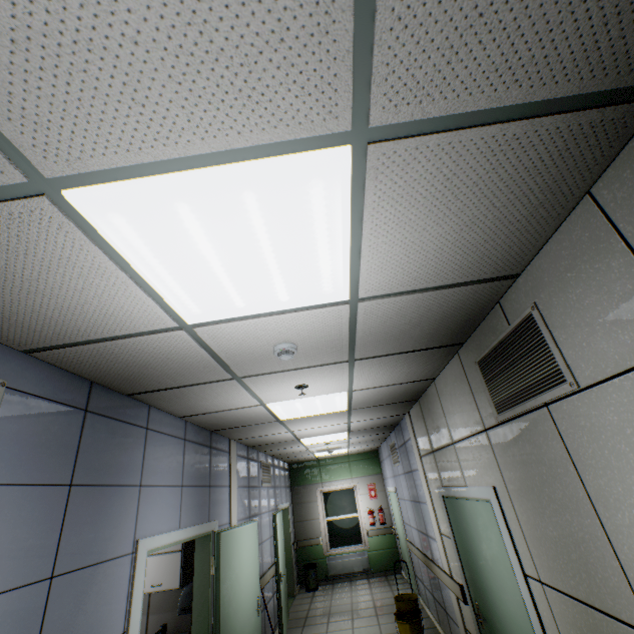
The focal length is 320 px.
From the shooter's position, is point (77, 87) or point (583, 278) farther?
point (583, 278)

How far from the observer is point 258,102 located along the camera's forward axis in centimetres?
88

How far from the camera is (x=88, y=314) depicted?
1.66 m

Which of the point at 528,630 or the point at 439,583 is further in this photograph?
the point at 439,583

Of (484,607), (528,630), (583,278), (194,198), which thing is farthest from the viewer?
(484,607)

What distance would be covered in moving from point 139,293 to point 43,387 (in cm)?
114

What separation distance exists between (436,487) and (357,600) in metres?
5.36

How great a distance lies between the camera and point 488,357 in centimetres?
239

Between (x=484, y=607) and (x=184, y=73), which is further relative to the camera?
(x=484, y=607)

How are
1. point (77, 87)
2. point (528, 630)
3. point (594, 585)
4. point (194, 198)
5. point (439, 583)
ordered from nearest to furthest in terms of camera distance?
1. point (77, 87)
2. point (194, 198)
3. point (594, 585)
4. point (528, 630)
5. point (439, 583)

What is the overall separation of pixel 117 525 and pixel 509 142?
341 centimetres

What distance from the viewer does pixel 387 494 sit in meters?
9.90

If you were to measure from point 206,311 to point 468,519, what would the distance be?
341cm

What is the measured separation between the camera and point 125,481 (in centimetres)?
265

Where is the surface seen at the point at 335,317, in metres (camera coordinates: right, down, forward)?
(0.11, 0.00, 2.02)

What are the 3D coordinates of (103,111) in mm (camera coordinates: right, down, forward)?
(-563, -541, 852)

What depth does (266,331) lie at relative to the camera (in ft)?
6.80

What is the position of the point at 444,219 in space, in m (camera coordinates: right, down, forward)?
(0.55, -0.42, 1.38)

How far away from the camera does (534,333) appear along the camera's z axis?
183cm

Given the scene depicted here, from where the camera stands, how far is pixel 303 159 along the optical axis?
1.05 metres

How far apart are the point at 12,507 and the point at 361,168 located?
8.02 feet

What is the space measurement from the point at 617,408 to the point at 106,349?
2690 mm

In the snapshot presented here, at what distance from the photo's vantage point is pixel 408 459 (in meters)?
5.92
